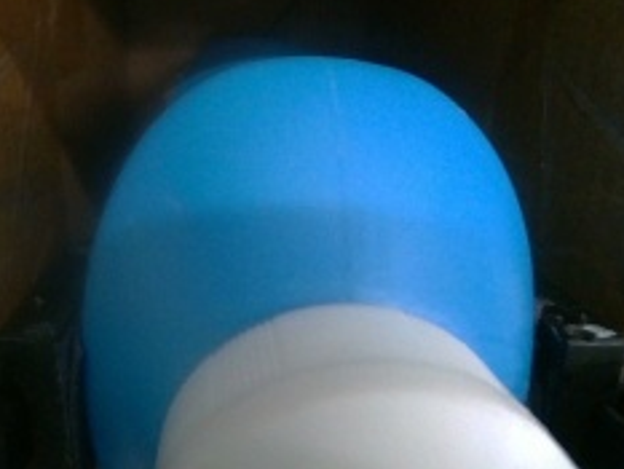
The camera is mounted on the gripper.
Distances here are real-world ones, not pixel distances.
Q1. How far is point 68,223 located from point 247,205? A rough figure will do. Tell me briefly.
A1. Close to 7cm.

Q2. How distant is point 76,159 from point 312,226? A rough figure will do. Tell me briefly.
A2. About 9cm.

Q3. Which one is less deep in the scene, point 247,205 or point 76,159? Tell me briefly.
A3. Point 247,205, it seems.

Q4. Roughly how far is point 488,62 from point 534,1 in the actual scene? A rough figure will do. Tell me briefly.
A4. Just about 2cm.

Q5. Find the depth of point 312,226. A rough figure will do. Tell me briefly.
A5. I'd estimate 7cm.

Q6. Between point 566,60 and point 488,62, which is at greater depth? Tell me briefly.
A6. Point 488,62 is the farther one.

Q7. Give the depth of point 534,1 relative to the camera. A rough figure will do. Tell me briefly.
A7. The depth is 11cm.

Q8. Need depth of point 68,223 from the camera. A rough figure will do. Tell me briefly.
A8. Approximately 12cm.

